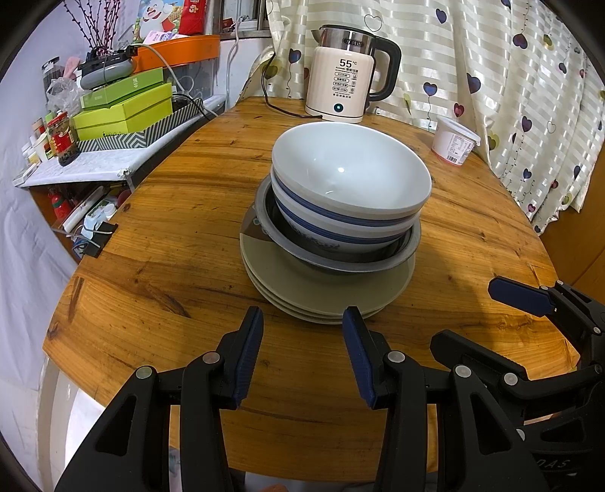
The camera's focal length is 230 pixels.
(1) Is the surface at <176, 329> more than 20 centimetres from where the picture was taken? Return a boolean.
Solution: false
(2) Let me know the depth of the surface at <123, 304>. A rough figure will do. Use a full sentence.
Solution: Judging by eye, the surface at <123, 304> is 16 centimetres from the camera.
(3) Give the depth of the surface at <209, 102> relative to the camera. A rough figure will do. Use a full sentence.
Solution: The surface at <209, 102> is at a depth of 53 centimetres.
